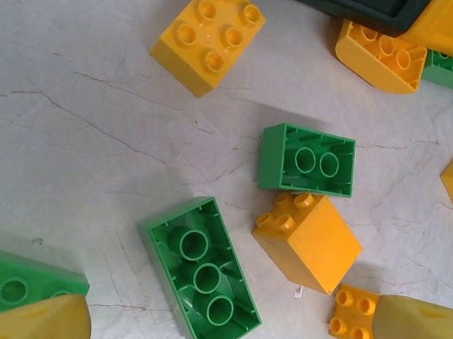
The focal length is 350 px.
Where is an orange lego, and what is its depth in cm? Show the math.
Pixel: (209, 36)
Edges: (183, 11), (237, 58)
Size in the image = sqrt((237 - 183)^2 + (58 - 11)^2) = 72 px
Actual size ≈ 3.1 cm
Distance = focal length * actual size / size in the image = 350 * 3.1 / 72 = 15.1 cm
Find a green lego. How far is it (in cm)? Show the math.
Pixel: (300, 159)
Edges: (261, 154), (353, 164)
Size in the image = sqrt((353 - 261)^2 + (164 - 154)^2) = 93 px
Actual size ≈ 5.1 cm
Distance = focal length * actual size / size in the image = 350 * 5.1 / 93 = 19.2 cm
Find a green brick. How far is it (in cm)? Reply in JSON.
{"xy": [447, 71], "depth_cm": 23.2}
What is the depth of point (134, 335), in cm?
15.7
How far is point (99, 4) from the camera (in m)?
0.153
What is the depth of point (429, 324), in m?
0.072
